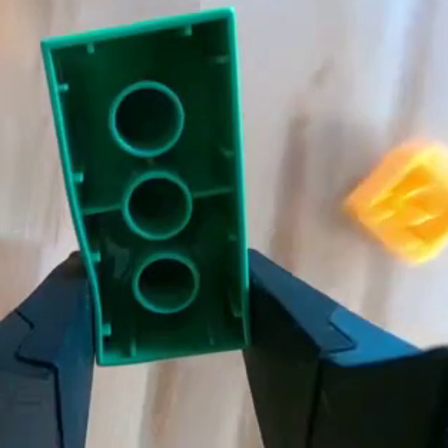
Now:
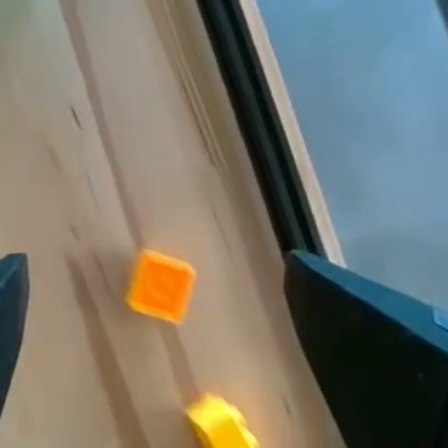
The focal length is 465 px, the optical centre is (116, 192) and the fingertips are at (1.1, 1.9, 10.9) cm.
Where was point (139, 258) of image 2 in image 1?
[392, 155]
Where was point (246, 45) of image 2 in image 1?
out of view
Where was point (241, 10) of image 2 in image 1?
out of view
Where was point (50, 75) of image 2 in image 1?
out of view
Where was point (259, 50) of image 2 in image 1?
out of view
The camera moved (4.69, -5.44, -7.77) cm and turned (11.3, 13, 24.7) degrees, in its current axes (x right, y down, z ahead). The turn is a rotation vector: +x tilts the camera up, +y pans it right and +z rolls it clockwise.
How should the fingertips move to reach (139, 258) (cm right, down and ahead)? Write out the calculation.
Match in image 1: (392, 155)
Lens distortion: small
Corrected for the turn = (392, 155) rotated by (-11.3, -13, -24.7) degrees = (247, 165)
Shift in x = 247 - 139 = 108 px
Pixels from centre = 247 - 116 = 131 px
Depth = (focal length * move right - pixels from centre * move ahead) / shift = (465 * 4.69 - 131 * (-7.77)) / 108 = (2180.85 - (-1017.87)) / 108 = 3198.72 / 108 = 29.6 cm
Right of the camera = (x - centre x) * depth / focal length = (139 - 116) * 29.6 / 465 = 1.5 cm
Down from the camera = (y - centre y) * depth / focal length = (258 - 192) * 29.6 / 465 = 4.2 cm
Offset = (right, down, depth) - fingertips = (1.5, 4.2, 29.6) - (1.1, 1.9, 10.9) = (0.4, 2.3, 18.7) cm
If I closed now, would that point be between the fingertips? no
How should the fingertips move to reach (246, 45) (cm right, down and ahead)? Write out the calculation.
Match in image 1: out of view, so can't triangulate
Depth by eye: about 31.9 cm
Right of the camera = (x - centre x) * depth / focal length = (246 - 116) * 31.9 / 465 = 8.9 cm
Down from the camera = (y - centre y) * depth / focal length = (45 - 192) * 31.9 / 465 = -10.1 cm
Offset = (right, down, depth) - fingertips = (8.9, -10.1, 31.9) - (1.1, 1.9, 10.9) = (7.8, -12.0, 21.0) cm
If I closed now, would that point be between the fingertips? no
